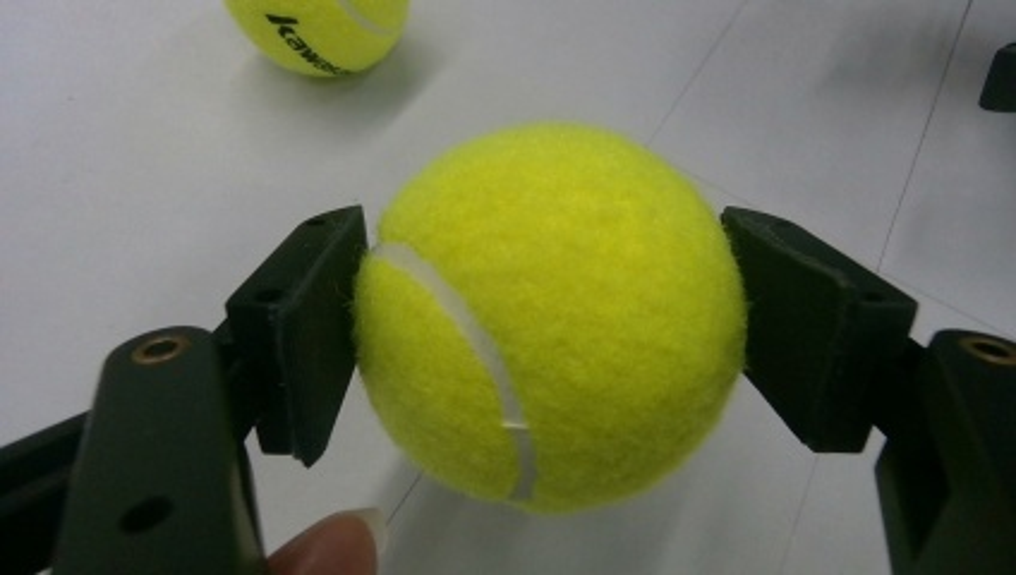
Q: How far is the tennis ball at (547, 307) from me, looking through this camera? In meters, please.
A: Close to 0.075 meters.
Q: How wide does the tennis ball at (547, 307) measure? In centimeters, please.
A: 6.7 centimeters
